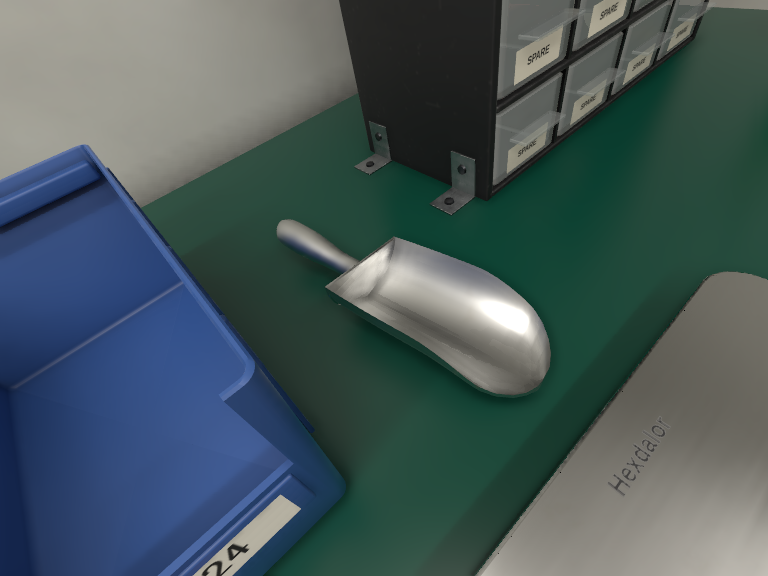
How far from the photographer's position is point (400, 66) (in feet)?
1.020

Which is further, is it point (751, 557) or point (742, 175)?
point (742, 175)

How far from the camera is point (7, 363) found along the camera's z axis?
0.869ft

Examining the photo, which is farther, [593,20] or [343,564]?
[593,20]

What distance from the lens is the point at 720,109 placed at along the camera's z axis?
1.187ft

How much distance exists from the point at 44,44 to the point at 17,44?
0.018 metres

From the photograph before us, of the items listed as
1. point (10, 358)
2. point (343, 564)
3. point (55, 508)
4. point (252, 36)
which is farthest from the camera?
point (252, 36)

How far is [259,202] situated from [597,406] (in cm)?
34.2

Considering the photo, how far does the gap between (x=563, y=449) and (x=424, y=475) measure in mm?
71

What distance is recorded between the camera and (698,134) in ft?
1.123

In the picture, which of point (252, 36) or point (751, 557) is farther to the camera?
point (252, 36)

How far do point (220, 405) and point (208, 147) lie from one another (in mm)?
348

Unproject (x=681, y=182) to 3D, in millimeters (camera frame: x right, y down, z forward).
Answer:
(239, -85, 305)

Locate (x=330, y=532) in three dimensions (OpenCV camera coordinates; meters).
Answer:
(-0.026, 0.119, 0.184)

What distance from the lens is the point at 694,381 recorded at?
17.3cm

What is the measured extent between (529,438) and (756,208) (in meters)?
0.248

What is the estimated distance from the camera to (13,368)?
0.881 ft

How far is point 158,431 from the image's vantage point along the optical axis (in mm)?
232

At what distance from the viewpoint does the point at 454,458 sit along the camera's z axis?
0.647 ft

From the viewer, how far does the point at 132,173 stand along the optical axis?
0.421 metres

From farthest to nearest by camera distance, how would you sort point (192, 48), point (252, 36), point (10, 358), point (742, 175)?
point (252, 36) → point (192, 48) → point (742, 175) → point (10, 358)

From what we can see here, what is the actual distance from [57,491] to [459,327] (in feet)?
0.834

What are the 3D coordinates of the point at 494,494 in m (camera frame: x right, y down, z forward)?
(0.053, 0.100, 0.183)
